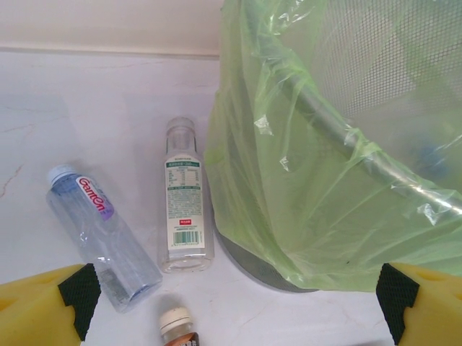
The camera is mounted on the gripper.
Suppose the lens faces north horizontally: is the blue-red logo more to the west or east of the image centre?
Answer:
west
After mirroring the image top-to-bottom, on which side of the gripper, left or right, would the blue-red logo sit?
Answer:
left
